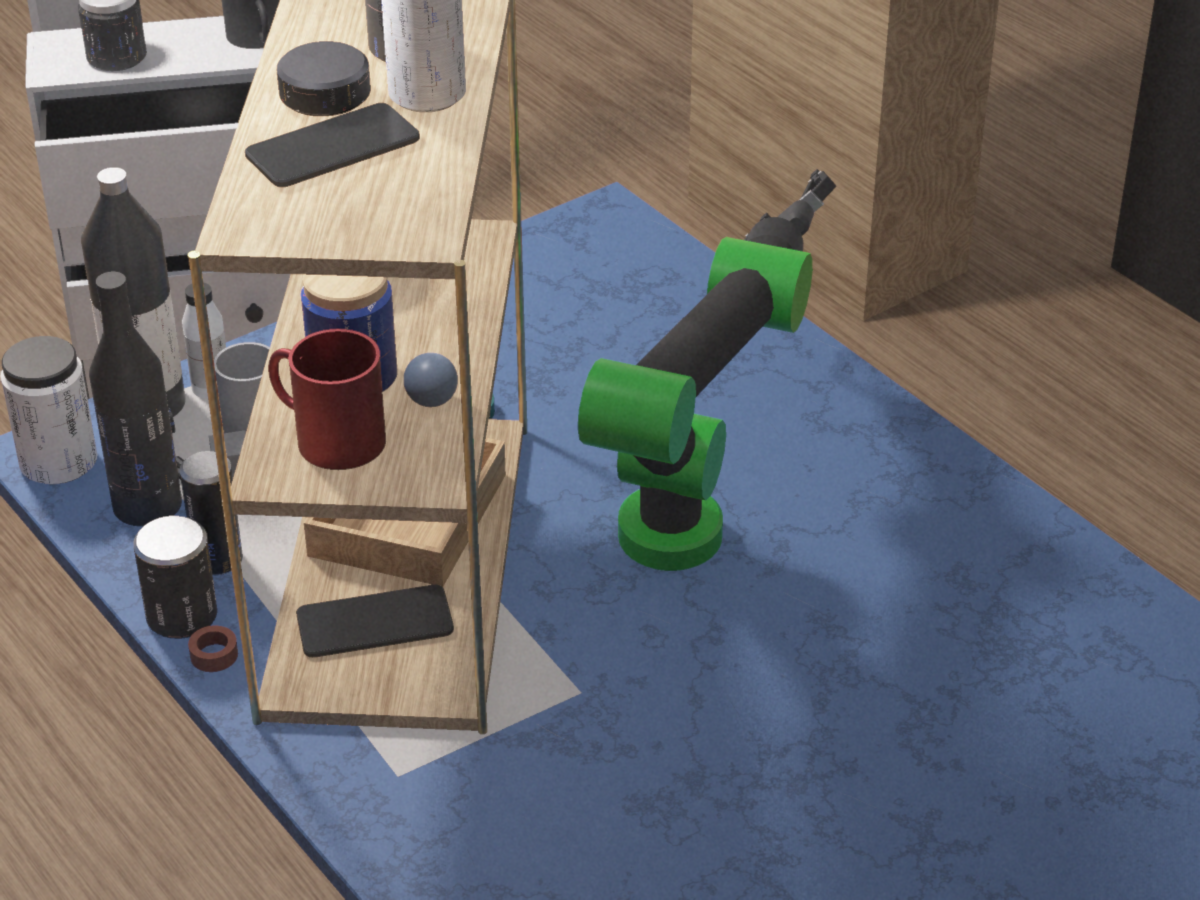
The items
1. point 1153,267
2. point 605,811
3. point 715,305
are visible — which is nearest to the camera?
point 605,811

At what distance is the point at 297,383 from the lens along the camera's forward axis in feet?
7.036

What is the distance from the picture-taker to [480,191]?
175.28 inches

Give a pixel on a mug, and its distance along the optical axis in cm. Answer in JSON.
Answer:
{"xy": [334, 397], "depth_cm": 213.6}

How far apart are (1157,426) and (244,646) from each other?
6.804ft

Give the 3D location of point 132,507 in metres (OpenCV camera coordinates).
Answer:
(-0.506, 0.062, 2.553)

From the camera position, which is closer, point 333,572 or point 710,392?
point 333,572

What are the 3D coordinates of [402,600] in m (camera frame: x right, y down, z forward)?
(-0.204, 0.156, 2.440)

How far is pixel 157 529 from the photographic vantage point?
7.870ft

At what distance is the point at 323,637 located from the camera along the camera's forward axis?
2397 millimetres

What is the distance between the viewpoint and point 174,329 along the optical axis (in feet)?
8.762

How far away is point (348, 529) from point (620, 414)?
369 millimetres

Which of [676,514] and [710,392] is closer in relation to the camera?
[676,514]

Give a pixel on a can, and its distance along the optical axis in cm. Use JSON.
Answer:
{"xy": [323, 78], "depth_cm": 214.1}

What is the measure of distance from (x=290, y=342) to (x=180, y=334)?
48.84 inches

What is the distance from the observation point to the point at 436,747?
7.588 feet

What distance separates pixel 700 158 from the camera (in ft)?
14.245

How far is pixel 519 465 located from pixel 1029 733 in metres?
0.661

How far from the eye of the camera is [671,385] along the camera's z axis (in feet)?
7.421
